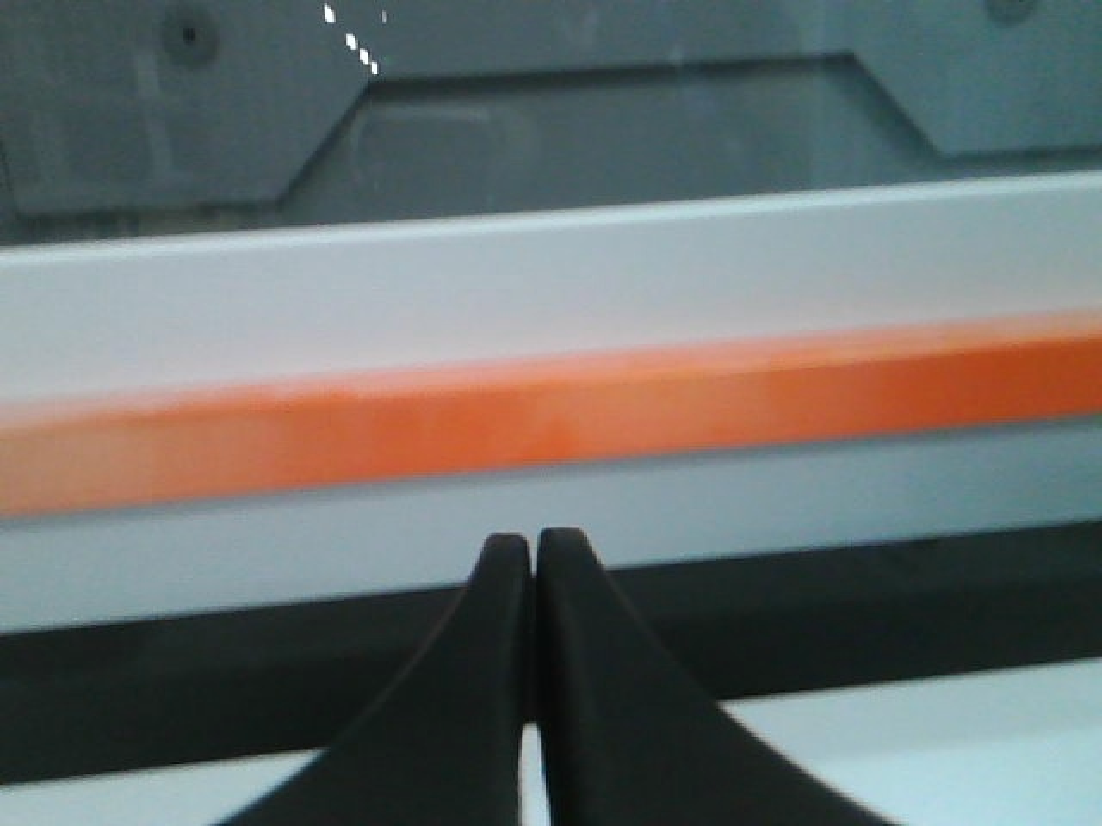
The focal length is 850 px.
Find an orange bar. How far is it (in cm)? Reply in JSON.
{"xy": [901, 379], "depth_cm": 22.1}
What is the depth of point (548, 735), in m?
0.098
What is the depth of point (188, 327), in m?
0.223
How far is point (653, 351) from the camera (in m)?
0.236
